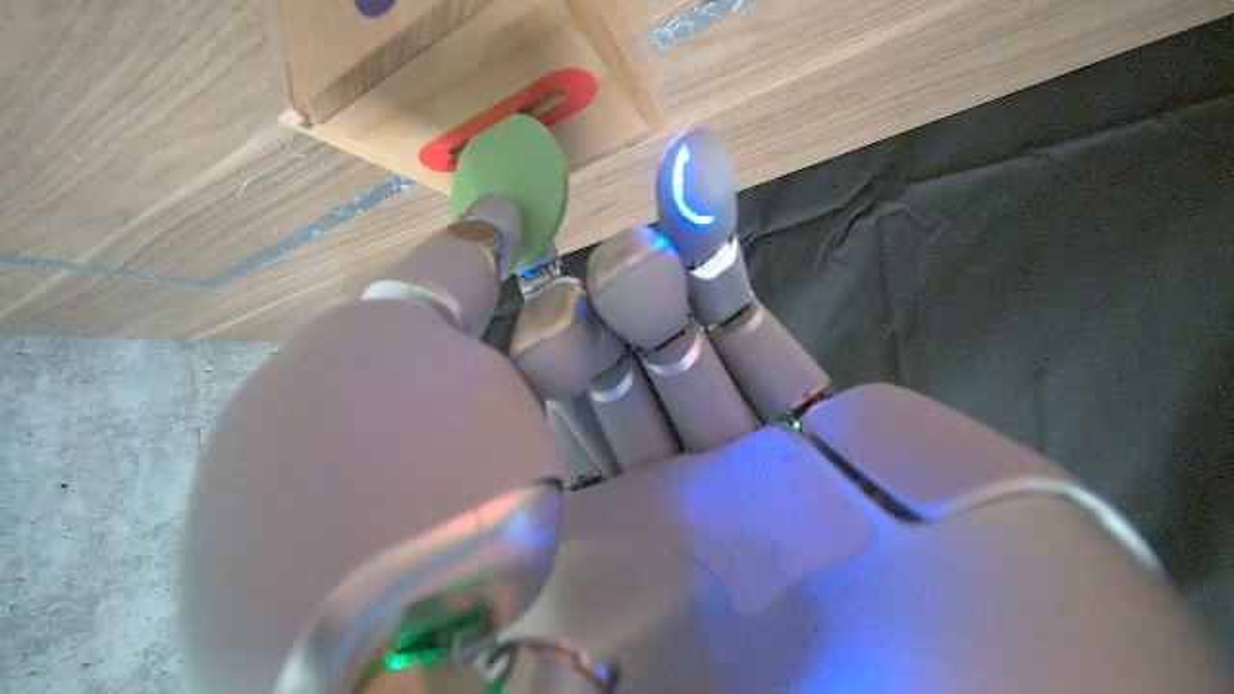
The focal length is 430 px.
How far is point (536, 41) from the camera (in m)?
0.11
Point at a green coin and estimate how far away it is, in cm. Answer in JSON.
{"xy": [511, 160], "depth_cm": 12.1}
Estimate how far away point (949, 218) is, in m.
0.41
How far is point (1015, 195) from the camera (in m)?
0.39
